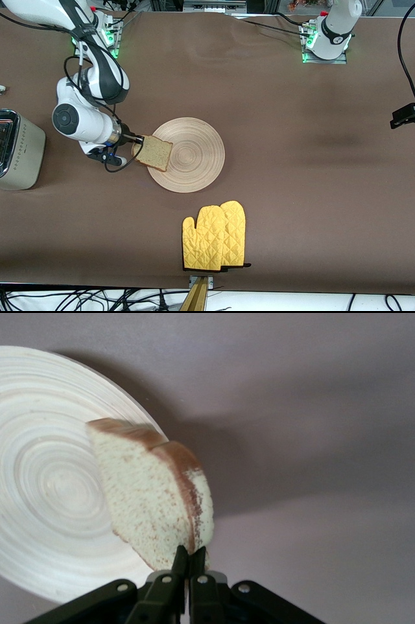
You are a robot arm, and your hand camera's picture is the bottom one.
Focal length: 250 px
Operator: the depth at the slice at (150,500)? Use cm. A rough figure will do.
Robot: 16 centimeters
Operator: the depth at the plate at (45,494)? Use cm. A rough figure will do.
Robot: 29 centimeters
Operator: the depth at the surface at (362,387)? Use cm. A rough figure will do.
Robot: 21 centimeters
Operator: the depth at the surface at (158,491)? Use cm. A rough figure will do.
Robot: 15 centimeters
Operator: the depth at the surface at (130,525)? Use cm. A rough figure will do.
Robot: 19 centimeters
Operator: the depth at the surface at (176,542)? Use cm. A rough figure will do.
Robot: 15 centimeters
